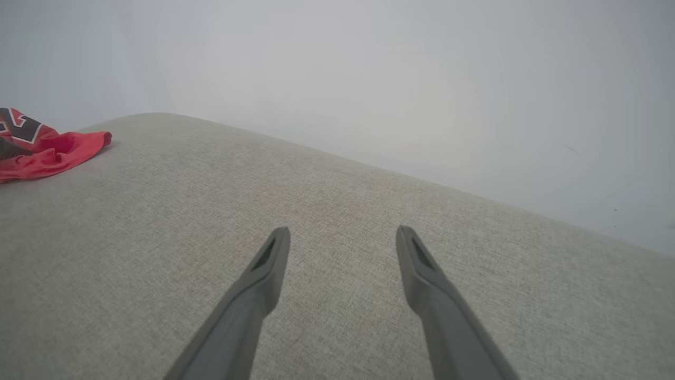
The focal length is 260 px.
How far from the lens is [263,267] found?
0.290 ft

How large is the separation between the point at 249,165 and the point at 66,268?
0.179m

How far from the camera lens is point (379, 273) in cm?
18.6

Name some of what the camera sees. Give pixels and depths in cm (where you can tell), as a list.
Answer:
- smooth pale wall [368, 79]: 40.3 cm
- garment [47, 150]

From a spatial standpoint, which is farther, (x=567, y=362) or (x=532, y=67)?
(x=532, y=67)

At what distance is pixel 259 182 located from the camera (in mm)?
277

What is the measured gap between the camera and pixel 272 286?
87mm

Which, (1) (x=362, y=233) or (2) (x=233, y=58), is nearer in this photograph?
(1) (x=362, y=233)

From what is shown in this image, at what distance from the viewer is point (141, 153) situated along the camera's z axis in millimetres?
332

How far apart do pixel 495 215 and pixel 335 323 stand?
19.3cm

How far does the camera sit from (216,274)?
18.1cm

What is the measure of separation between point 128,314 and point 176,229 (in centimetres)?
7.3

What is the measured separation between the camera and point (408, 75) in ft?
1.218

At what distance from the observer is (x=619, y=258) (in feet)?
0.709

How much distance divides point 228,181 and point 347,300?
0.593 ft

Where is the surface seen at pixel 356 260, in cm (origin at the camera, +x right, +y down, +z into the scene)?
(1.5, 5.2, 19.5)

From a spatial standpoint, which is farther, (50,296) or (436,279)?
(50,296)

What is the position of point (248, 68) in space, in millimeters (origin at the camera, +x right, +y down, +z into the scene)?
(-173, -239, 510)
